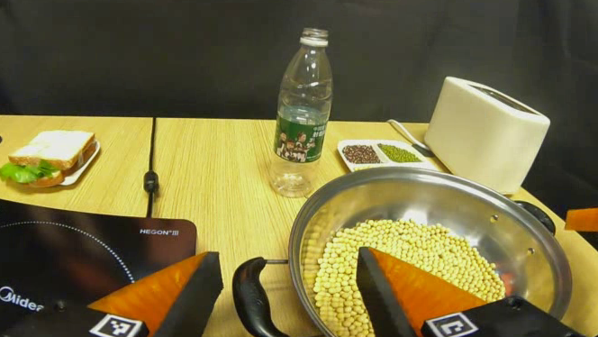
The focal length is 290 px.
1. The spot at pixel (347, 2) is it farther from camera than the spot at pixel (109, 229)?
Yes
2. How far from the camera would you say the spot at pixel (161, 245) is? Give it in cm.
19.3 centimeters
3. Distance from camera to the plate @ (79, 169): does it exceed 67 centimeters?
No
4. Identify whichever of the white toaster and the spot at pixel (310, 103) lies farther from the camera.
The white toaster
